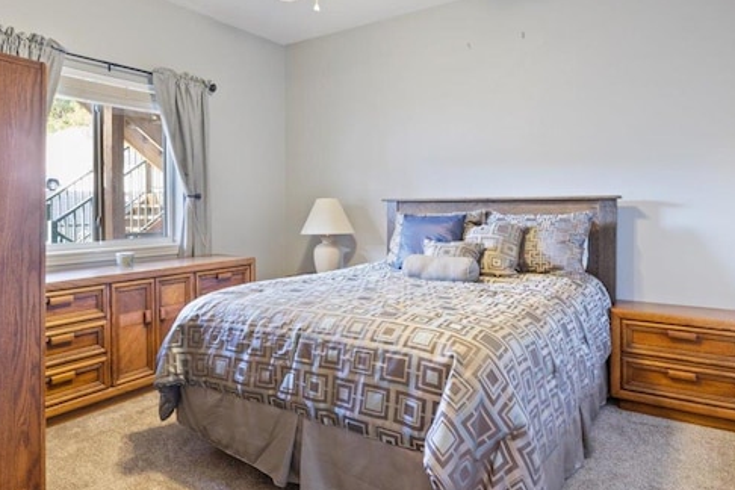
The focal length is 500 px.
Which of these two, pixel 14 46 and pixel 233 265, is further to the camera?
pixel 233 265

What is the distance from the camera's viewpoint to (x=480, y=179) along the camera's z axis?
3.85m

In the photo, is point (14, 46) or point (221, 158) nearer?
point (14, 46)

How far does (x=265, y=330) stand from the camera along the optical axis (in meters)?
2.02

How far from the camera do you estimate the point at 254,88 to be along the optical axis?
14.6 ft

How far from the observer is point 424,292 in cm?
242

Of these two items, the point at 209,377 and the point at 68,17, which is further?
the point at 68,17

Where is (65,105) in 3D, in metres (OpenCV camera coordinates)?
(-2.03, -0.94, 3.17)

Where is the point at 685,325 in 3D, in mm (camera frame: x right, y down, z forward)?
(1681, 422, 2816)

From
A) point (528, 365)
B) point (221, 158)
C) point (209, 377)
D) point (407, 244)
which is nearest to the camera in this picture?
point (528, 365)

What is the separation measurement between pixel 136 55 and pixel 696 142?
3726 mm

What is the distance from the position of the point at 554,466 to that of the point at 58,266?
2.97 meters

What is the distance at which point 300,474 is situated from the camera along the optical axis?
6.22ft

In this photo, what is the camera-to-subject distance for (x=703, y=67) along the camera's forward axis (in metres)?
3.06

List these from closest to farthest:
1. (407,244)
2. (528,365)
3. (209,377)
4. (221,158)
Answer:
(528,365)
(209,377)
(407,244)
(221,158)

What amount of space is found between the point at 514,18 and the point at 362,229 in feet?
6.71

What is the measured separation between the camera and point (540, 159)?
3605 mm

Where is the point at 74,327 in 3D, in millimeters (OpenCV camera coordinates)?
(-1623, 455, 2683)

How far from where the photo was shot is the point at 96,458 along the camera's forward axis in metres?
2.31

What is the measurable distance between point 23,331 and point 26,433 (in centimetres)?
24

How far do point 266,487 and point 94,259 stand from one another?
6.93ft

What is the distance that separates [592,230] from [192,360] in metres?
2.51

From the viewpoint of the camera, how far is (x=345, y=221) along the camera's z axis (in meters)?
4.27
